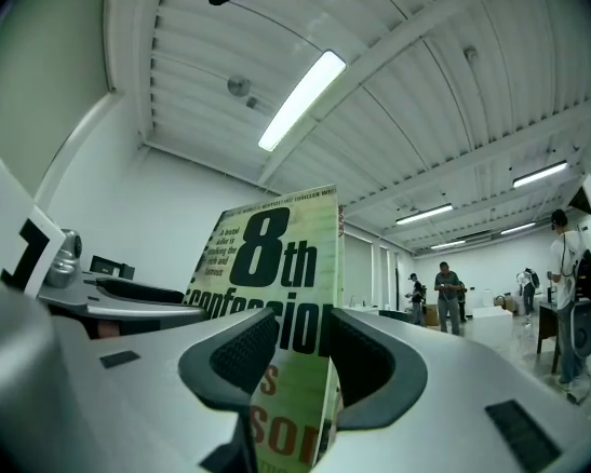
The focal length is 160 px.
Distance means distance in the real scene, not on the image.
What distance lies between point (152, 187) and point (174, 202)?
404 mm

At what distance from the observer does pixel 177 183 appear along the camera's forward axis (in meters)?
2.050

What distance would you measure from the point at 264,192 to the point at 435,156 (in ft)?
9.404

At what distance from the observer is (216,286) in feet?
0.452

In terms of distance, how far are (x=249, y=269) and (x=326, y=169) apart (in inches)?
102.20

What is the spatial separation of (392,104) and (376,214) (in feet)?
9.050

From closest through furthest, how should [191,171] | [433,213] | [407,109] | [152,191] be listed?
[407,109] < [152,191] < [191,171] < [433,213]

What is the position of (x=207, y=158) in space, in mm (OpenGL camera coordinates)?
(-1370, 1205, -2199)

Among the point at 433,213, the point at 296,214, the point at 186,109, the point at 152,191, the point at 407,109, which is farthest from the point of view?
the point at 433,213

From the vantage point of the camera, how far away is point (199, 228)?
2138mm

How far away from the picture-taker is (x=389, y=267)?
4.956 meters

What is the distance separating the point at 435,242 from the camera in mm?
4525

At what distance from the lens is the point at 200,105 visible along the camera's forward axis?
1449 mm

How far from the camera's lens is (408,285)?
5.074m

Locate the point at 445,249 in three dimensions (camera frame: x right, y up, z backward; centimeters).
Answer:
(555.3, -56.5, -469.5)

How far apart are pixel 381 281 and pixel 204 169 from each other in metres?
5.201

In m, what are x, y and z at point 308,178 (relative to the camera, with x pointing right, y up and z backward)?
(0.223, 1.009, -2.716)

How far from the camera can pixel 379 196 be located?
278.6 centimetres

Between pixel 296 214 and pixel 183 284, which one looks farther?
pixel 183 284

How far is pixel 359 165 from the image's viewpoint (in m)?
2.248

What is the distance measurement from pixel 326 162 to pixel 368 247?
3.186 m

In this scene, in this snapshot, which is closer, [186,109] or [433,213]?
[186,109]

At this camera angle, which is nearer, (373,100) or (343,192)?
(373,100)
